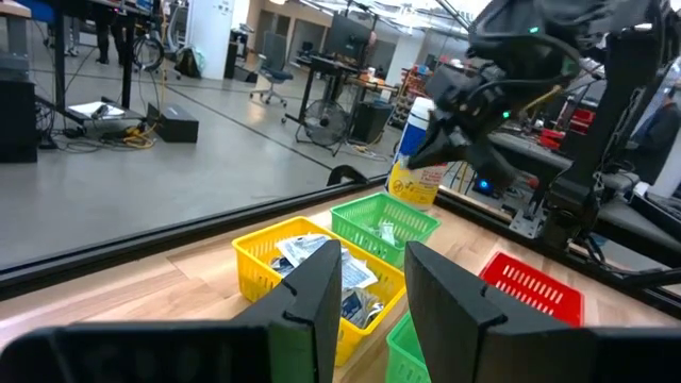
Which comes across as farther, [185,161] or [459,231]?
[185,161]

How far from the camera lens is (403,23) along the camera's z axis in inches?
171.23

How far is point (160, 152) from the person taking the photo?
2.67 m

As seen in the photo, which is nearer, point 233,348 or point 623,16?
point 233,348

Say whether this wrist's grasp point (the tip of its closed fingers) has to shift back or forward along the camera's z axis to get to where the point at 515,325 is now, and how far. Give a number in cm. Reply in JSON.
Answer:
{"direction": "back", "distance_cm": 5.1}

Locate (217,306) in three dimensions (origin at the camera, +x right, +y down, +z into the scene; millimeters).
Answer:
(-128, 114, 348)

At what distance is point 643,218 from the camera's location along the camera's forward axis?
95.2 centimetres

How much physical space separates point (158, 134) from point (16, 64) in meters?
1.07

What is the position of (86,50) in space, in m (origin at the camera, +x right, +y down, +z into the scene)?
(-3.051, -1.717, 4.046)

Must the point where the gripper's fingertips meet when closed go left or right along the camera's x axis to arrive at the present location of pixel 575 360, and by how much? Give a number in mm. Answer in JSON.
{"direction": "right", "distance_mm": 17}

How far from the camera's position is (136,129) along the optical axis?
2.86 meters

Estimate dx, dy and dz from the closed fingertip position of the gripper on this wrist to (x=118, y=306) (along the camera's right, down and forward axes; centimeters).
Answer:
(-22.2, 8.6, 21.2)

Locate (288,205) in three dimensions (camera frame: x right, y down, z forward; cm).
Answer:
(-9.3, 1.9, 58.9)

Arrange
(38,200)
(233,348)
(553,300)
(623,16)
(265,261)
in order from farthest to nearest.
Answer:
(38,200), (623,16), (553,300), (265,261), (233,348)

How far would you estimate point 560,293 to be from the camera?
44.8 centimetres

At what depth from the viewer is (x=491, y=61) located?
15.77 inches

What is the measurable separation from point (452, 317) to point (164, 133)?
330.3 cm

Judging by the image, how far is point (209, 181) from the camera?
96.31 inches

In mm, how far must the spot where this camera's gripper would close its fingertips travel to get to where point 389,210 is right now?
491

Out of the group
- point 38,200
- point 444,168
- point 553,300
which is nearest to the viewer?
point 553,300

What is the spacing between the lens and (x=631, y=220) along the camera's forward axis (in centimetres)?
89.5

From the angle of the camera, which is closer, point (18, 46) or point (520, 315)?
point (520, 315)

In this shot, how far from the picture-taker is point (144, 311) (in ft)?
1.06

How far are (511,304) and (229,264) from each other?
39.1cm

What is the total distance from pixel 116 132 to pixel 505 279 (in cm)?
316.9

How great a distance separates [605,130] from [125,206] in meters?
2.15

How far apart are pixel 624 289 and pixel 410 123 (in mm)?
536
